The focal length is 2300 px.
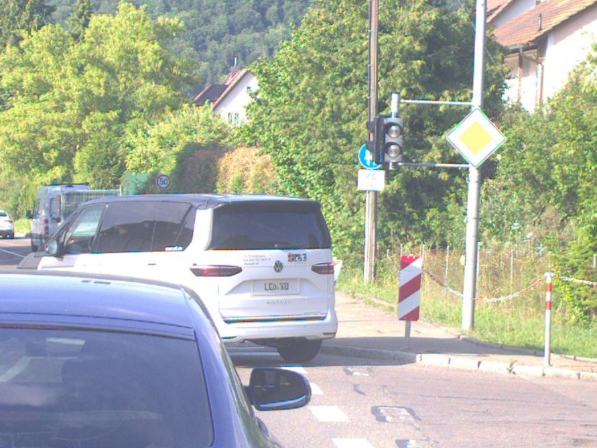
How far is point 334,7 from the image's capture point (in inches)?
2152

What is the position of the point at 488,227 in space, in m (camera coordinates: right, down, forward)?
(3.71, 0.07, 45.09)

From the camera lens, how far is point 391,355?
26.7 meters

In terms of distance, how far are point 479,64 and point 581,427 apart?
36.0 metres

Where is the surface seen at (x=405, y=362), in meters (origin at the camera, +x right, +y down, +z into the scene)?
(1.22, 1.57, 26.17)

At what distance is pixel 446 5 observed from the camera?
53.7 meters

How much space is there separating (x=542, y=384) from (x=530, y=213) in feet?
70.0

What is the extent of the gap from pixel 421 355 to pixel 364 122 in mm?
27352

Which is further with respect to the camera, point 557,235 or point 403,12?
point 403,12

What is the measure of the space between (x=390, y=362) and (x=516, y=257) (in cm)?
1852

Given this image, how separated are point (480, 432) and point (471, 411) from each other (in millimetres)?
2293

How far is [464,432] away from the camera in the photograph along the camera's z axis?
17.6m

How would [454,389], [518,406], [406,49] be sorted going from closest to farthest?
1. [518,406]
2. [454,389]
3. [406,49]

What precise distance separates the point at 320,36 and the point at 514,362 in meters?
31.7

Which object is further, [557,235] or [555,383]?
[557,235]

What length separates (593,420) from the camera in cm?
1953

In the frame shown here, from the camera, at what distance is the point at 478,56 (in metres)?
54.9

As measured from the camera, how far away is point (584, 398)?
22395 millimetres

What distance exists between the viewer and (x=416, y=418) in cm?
1857

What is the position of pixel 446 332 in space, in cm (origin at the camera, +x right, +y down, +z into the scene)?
(200, 146, 3100)

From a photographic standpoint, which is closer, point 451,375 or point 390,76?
point 451,375

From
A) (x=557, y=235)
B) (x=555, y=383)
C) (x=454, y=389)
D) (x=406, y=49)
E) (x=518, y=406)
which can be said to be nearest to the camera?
(x=518, y=406)

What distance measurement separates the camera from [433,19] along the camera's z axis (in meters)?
52.8
